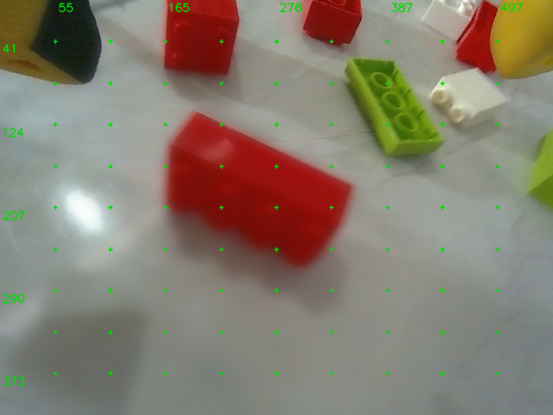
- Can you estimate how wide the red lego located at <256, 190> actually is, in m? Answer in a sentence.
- I'd say 0.034 m.
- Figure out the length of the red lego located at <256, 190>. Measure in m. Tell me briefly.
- close to 0.061 m
